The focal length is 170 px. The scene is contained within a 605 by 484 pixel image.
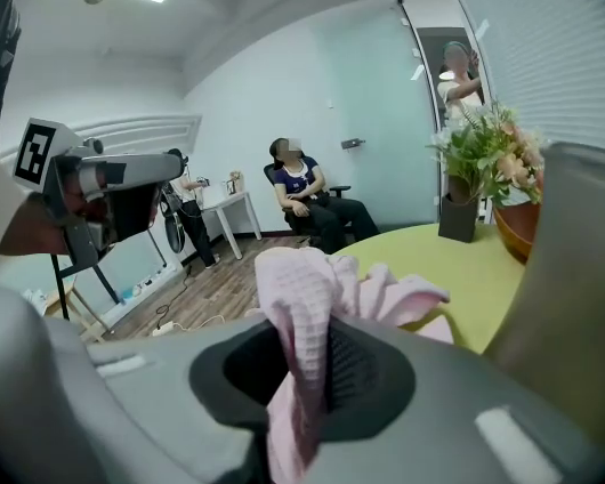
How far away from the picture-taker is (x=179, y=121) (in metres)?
1.835

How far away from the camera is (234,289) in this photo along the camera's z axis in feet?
5.621

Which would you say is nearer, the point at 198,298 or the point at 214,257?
the point at 198,298

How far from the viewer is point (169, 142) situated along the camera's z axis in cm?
204.8

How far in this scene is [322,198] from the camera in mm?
1425

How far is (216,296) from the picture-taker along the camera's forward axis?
1668 millimetres

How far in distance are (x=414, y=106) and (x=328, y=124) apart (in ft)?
2.839

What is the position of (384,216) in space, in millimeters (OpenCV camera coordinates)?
(909, -276, 1783)

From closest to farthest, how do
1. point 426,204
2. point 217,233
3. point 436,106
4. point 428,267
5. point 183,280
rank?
point 428,267, point 436,106, point 426,204, point 183,280, point 217,233

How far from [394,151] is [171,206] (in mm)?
2378

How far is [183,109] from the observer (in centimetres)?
201.5

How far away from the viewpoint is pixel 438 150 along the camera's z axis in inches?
11.79

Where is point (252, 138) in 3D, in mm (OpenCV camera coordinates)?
(-642, -1308, 1914)

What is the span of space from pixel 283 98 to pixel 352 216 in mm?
1513

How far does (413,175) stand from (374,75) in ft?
3.387

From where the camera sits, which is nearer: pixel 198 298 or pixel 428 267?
pixel 428 267

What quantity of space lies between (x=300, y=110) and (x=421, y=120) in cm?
122.6

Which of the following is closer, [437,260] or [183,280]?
[437,260]

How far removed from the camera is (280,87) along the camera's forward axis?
4.785 ft

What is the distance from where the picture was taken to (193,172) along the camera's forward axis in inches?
98.35

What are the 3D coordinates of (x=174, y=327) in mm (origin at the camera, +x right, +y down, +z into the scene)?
(-1214, 833, 1347)

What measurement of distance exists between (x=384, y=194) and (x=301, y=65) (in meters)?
1.642

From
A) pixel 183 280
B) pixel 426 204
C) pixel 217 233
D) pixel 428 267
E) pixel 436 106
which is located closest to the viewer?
pixel 428 267
